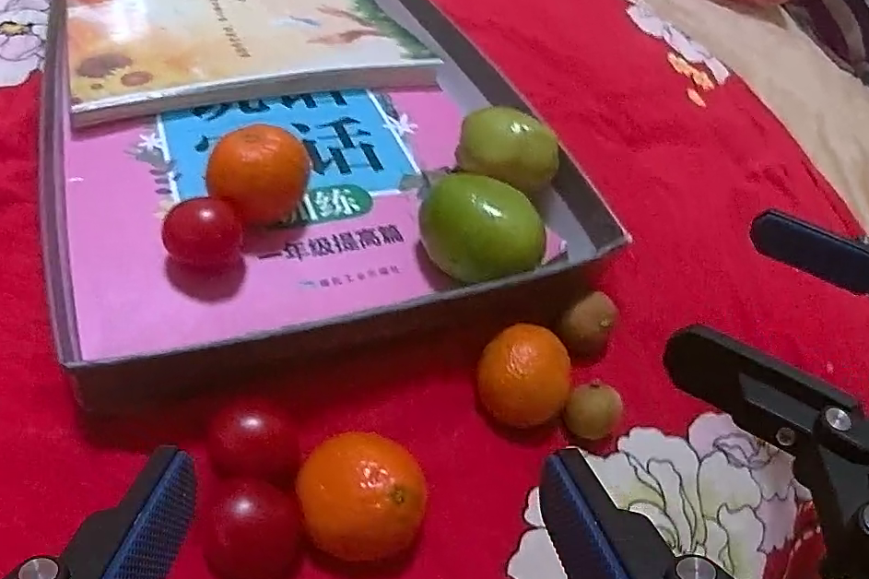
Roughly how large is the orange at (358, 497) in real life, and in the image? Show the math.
True size ~ 3.7 cm
Endpoints: (302, 513), (424, 479)
Apparent size = sqrt((424 - 302)**2 + (513 - 479)**2) = 127 px
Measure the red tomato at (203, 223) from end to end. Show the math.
True size ~ 2.5 cm
Endpoints: (203, 197), (203, 267)
Apparent size = 267 - 197 = 70 px
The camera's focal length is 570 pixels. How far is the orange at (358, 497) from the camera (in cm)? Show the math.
Depth = focal length * true size / apparent size = 570 * 3.7 / 127 = 16.6 cm
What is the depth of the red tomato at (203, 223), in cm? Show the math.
Depth = focal length * true size / apparent size = 570 * 2.5 / 70 = 20.4 cm
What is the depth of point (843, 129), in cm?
49.9
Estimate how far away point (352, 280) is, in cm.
22.1
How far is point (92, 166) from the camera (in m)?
0.224
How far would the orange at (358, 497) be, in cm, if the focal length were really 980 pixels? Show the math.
Depth = focal length * true size / apparent size = 980 * 3.7 / 127 = 28.6 cm
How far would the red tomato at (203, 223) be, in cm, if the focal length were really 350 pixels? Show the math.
Depth = focal length * true size / apparent size = 350 * 2.5 / 70 = 12.5 cm
